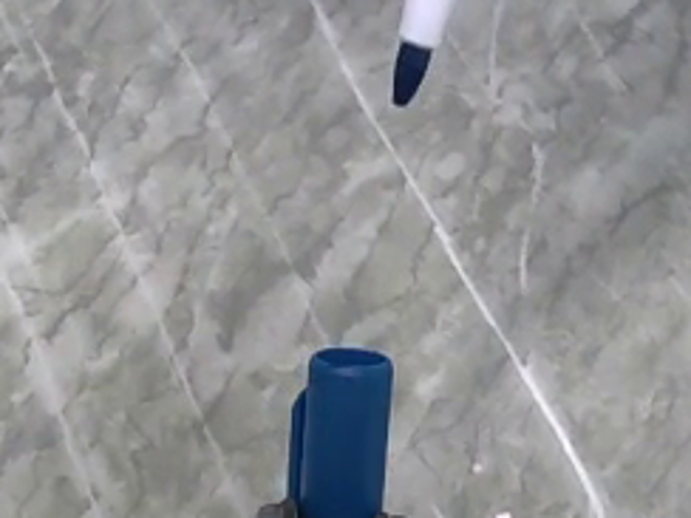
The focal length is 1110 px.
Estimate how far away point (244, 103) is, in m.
0.286
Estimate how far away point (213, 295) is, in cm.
26.4
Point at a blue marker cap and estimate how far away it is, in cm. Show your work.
Location: (344, 409)
Endpoints: (299, 503), (381, 510)
Size in the image = √((381 − 299)² + (510 − 503)²) = 82 px
Actual size ≈ 1.1 cm
Depth = focal length × actual size / size in the image = 1110 × 1.1 / 82 = 14.9 cm
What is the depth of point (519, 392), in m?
0.273
